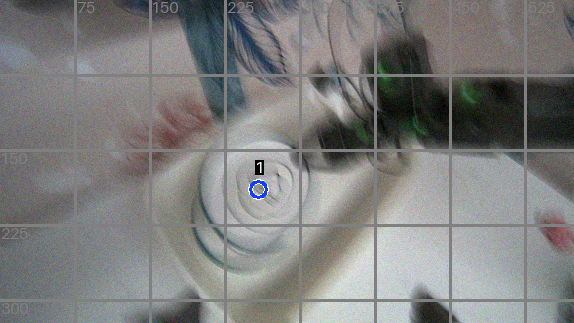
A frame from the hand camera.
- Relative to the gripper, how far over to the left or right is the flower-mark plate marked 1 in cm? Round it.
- Left 8 centimetres.
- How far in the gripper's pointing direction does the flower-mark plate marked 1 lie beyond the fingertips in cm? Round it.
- 26 centimetres.
